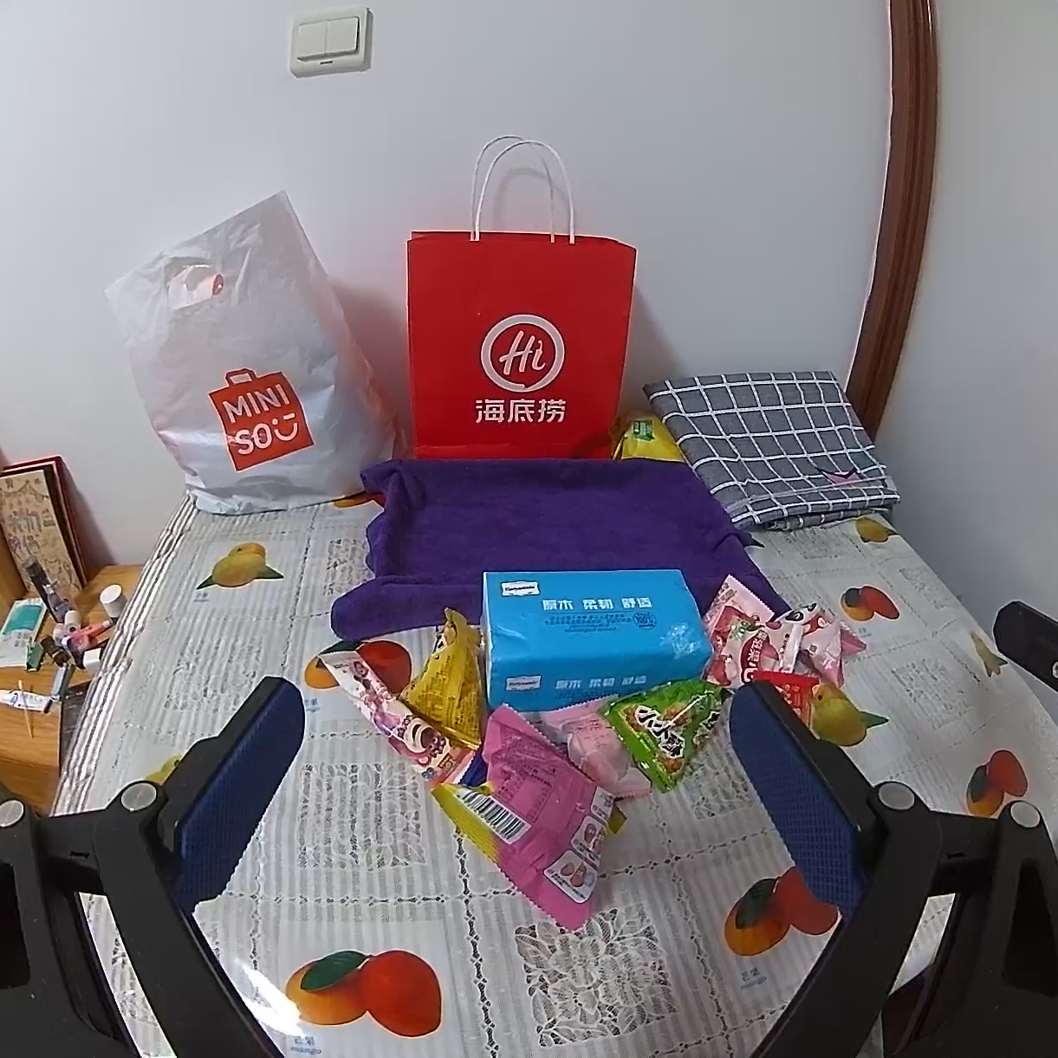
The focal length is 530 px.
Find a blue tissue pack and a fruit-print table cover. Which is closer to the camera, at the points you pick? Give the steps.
Blue tissue pack: at (567, 637), depth ≈ 34.4 cm
Fruit-print table cover: at (354, 879), depth ≈ 25.0 cm
Compare the depths: 25.0 < 34.4
Closer to the camera: fruit-print table cover
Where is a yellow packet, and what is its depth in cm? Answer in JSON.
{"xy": [446, 696], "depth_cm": 33.3}
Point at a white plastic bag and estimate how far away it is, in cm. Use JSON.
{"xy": [254, 383], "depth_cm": 44.8}
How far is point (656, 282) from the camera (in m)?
0.612
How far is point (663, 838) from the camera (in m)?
0.280
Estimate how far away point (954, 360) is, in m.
0.542
